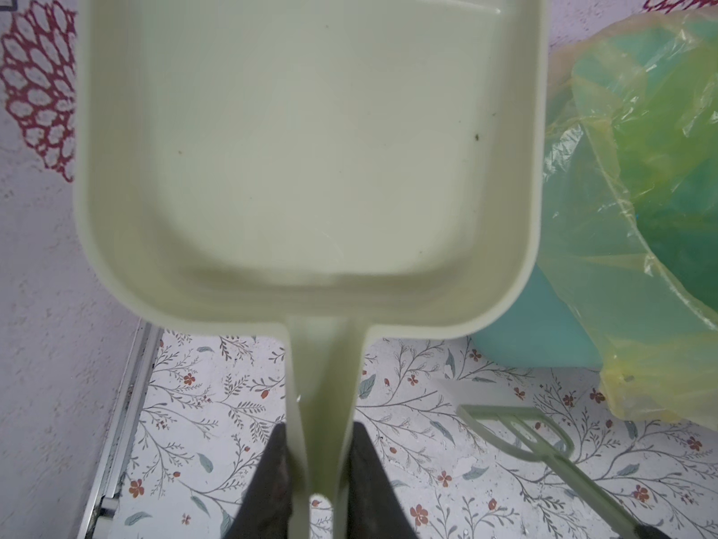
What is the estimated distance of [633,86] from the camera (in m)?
0.244

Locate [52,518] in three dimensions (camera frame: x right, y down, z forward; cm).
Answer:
(-36.2, 27.7, 30.9)

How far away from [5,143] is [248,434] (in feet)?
1.215

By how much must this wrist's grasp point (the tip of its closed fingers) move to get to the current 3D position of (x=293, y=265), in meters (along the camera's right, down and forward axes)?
(-0.008, -0.052, 0.005)

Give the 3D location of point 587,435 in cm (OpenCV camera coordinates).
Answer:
(26.5, 18.3, 39.9)

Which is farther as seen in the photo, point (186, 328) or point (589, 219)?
point (589, 219)

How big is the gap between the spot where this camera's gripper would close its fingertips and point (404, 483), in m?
0.330

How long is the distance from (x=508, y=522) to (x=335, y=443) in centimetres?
39.6

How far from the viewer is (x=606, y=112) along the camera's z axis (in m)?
0.212

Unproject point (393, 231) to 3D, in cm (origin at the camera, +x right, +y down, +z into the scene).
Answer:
(1.1, -1.2, 10.7)

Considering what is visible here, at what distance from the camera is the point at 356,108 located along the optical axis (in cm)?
10.1

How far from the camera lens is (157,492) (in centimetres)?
32.7

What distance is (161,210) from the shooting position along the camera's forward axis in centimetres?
8.5

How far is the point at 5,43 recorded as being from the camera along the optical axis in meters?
0.221

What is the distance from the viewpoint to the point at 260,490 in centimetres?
6.6

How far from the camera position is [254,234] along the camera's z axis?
9.5cm

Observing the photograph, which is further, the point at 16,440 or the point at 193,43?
the point at 16,440

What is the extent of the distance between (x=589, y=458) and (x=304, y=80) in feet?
1.589

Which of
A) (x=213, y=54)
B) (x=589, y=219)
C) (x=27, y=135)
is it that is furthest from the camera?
(x=27, y=135)

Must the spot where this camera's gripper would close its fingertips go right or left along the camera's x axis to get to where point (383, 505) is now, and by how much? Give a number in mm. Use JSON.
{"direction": "right", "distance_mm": 19}

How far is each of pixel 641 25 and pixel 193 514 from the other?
22.59 inches

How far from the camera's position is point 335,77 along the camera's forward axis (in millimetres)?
98

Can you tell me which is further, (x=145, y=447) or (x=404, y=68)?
(x=145, y=447)

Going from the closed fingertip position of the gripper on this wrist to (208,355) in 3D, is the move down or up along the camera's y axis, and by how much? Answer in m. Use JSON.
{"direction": "down", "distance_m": 0.058}

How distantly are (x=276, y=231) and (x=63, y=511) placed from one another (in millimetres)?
500

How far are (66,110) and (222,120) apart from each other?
353 mm

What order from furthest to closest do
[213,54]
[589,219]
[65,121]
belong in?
[65,121]
[589,219]
[213,54]
